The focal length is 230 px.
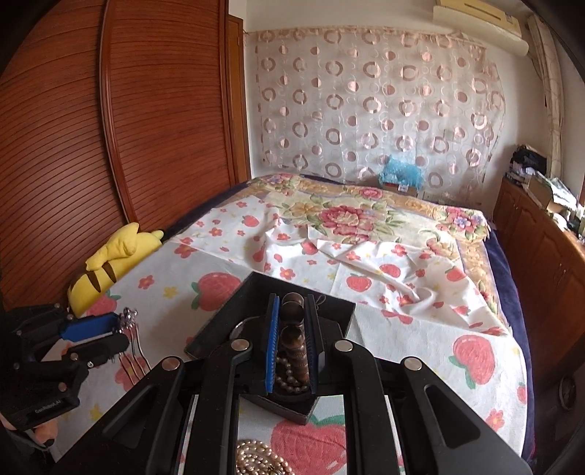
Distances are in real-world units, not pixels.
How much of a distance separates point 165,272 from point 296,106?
195.7 cm

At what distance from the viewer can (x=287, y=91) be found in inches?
67.37

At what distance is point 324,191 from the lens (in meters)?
1.286

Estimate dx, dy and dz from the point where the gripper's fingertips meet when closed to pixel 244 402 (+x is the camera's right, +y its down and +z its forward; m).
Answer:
(-0.050, 0.124, 0.058)

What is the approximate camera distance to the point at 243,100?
1.864 meters

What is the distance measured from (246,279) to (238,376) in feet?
0.635

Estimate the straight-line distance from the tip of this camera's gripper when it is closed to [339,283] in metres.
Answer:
0.574

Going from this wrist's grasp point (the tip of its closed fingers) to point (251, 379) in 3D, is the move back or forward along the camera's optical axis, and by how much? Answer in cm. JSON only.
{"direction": "back", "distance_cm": 6.4}

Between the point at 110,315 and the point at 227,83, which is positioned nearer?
the point at 110,315

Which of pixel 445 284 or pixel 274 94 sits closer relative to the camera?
pixel 445 284

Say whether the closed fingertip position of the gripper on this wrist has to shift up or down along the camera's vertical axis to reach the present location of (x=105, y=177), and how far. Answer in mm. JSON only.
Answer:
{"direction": "up", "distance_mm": 304}

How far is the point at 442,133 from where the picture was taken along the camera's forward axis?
136.5cm

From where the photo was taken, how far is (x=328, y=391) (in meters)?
0.065

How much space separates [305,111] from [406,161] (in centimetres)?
99.9

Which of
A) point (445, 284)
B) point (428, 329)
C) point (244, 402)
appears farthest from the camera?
point (445, 284)

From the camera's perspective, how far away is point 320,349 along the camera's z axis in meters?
0.075

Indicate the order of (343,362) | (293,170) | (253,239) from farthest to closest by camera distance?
1. (293,170)
2. (253,239)
3. (343,362)

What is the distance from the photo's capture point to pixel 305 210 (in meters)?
1.123

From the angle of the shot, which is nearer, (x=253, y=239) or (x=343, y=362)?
(x=343, y=362)

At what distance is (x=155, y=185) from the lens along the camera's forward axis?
0.829 meters

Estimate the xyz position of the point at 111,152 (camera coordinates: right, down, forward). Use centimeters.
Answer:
(-66.5, -34.6, 58.0)

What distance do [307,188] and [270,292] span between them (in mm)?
1129

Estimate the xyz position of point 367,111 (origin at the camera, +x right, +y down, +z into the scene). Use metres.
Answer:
(0.636, -1.126, 1.564)

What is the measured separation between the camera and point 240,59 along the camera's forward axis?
62.12 inches

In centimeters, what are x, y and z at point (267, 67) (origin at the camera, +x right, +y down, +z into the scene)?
(-22.7, -169.2, 162.1)

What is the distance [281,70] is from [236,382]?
2.269 metres

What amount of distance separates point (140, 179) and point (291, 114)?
5.162 ft
